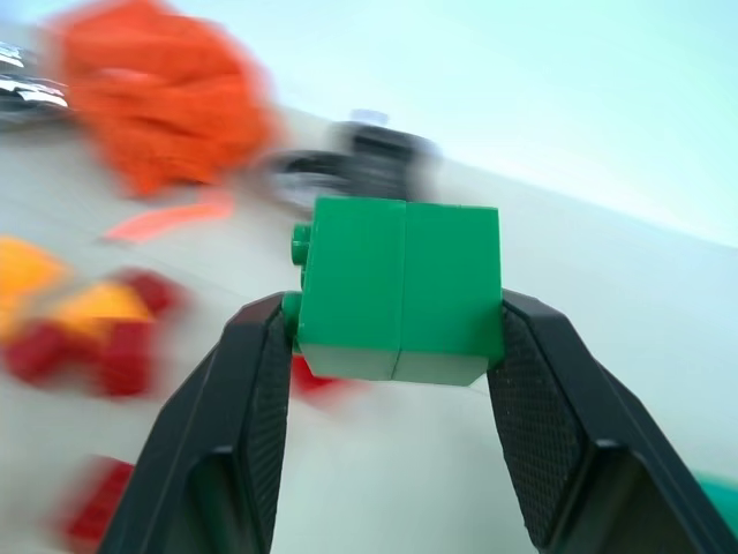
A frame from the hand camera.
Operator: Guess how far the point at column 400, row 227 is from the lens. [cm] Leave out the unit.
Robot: 9.7
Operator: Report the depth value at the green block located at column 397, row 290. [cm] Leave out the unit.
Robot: 9.1
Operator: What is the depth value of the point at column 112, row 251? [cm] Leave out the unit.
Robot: 35.5
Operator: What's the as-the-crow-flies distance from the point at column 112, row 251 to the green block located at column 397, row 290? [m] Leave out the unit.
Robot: 0.334
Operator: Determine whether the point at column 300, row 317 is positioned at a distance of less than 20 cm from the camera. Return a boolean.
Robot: True
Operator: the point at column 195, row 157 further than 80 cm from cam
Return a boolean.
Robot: False
